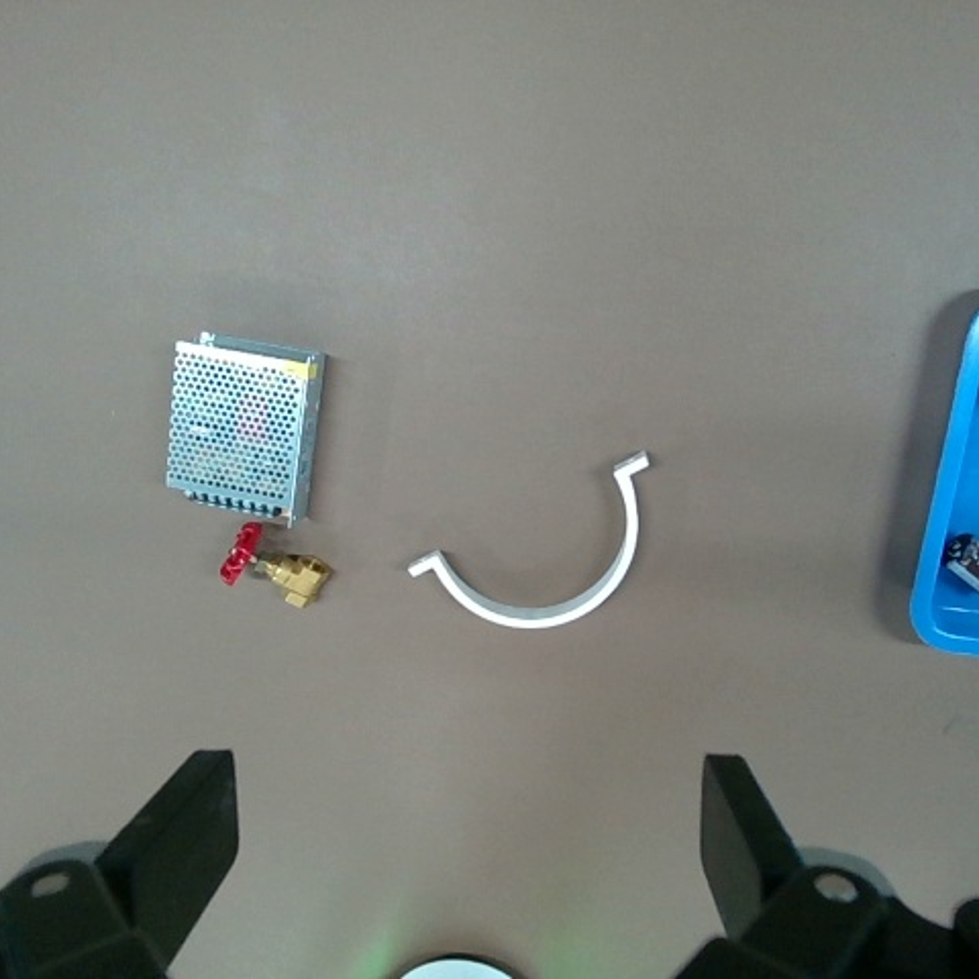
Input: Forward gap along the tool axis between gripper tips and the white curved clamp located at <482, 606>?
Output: Approx. 44.2 cm.
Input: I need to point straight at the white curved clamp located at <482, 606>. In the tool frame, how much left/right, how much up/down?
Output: Left: 1.8 cm, down: 6.0 cm.
